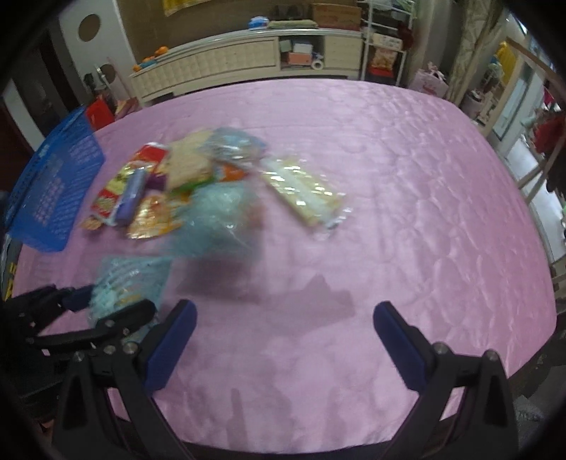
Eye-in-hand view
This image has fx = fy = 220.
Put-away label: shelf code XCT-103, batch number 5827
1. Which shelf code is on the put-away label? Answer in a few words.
Shelf code XCT-103
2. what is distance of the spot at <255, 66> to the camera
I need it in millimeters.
1112 millimeters
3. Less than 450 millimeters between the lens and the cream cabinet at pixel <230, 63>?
no
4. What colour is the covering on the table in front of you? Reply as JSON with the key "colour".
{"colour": "pink"}
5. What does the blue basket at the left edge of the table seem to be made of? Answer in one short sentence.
It seems to be made of plastic.
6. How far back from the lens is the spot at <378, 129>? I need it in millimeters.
264 millimeters
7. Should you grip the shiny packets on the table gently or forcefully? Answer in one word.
Gently
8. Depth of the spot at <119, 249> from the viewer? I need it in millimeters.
198 millimeters
